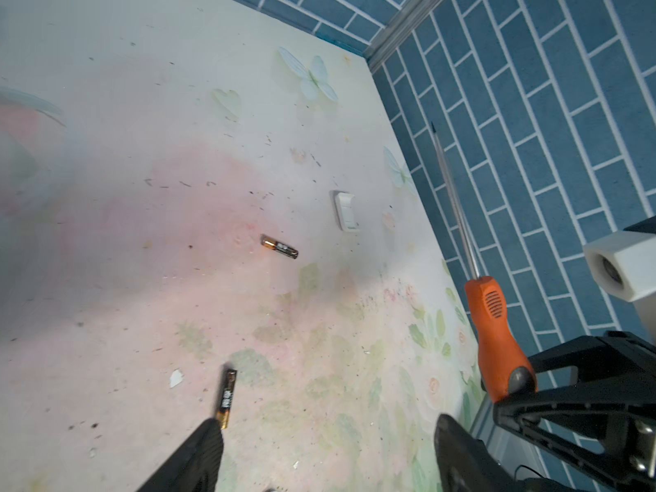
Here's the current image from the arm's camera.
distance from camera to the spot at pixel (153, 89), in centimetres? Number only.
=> 28.5
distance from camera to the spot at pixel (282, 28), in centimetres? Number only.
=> 46.6
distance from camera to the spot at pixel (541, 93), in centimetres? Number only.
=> 50.3
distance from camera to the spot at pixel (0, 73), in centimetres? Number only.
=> 21.1
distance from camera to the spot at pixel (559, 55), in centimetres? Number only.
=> 48.2
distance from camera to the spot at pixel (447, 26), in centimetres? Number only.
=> 58.6
